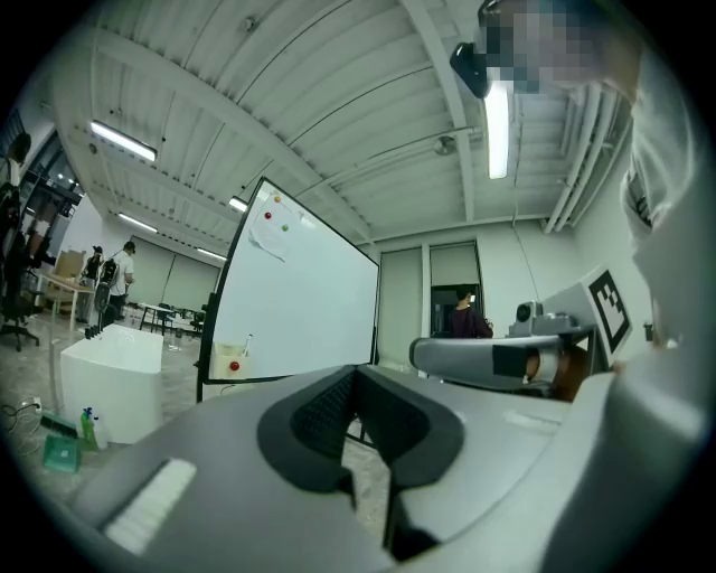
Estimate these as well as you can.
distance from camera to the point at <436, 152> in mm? 1009 mm
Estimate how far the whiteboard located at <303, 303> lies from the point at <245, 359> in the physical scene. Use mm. 368 mm
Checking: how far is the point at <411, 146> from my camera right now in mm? 1149 mm
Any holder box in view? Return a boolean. true
